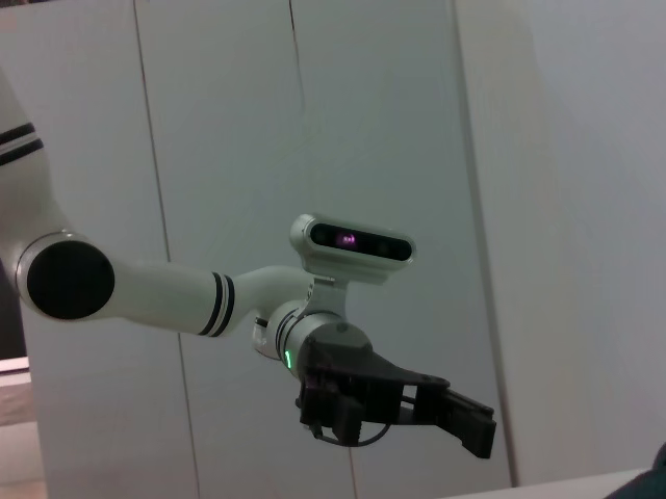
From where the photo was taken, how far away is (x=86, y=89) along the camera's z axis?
1.498 m

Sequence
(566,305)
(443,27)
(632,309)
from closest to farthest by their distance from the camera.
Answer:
(632,309)
(566,305)
(443,27)

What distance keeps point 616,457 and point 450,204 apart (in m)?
0.670

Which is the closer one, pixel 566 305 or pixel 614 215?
pixel 614 215

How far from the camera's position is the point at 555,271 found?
1086 millimetres

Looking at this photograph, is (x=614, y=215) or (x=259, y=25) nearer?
(x=614, y=215)

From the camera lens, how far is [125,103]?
1.498 meters

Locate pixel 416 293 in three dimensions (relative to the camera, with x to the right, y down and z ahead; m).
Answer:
(0.179, 0.098, 1.469)

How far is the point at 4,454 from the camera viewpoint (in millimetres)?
3867

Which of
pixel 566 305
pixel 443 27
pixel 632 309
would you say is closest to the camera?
pixel 632 309

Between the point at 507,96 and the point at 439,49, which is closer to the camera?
the point at 507,96

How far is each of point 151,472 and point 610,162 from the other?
1.245m

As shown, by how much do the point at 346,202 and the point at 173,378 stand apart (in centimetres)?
59.3

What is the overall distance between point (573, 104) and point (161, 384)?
110.7 cm

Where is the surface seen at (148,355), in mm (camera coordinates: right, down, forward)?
(-460, 248, 1519)

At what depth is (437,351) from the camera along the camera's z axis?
1468 mm

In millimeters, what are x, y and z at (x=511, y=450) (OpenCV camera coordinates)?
(391, 455, 1450)

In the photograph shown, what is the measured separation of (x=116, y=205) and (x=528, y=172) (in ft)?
3.107

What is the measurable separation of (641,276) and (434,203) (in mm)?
668

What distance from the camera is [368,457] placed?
58.78 inches

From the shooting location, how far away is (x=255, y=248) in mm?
1496

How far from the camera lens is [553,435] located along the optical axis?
1.203 m

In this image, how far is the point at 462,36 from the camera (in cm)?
140.8
